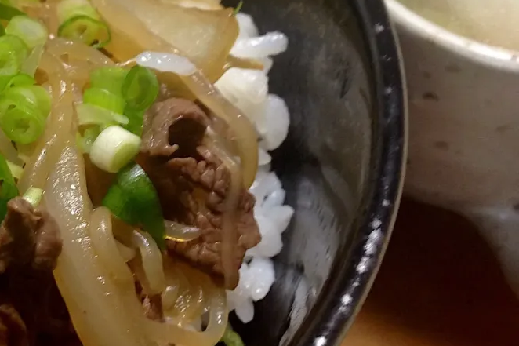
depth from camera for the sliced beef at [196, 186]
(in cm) Its depth is about 22.1cm.
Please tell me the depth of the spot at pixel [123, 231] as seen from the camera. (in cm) Looks like 22.0cm.
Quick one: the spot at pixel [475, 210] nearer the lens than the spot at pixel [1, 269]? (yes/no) No.
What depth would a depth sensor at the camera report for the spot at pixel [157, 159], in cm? 21.9cm, roughly.
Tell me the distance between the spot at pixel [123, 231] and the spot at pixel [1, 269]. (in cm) roughly 2.5cm
